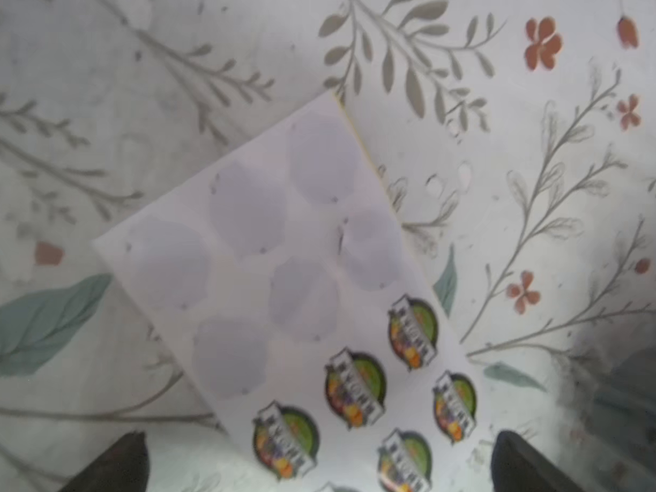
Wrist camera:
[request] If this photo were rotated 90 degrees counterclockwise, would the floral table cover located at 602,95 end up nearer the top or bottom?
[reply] top
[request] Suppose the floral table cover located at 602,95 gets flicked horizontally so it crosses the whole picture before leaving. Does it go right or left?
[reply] left
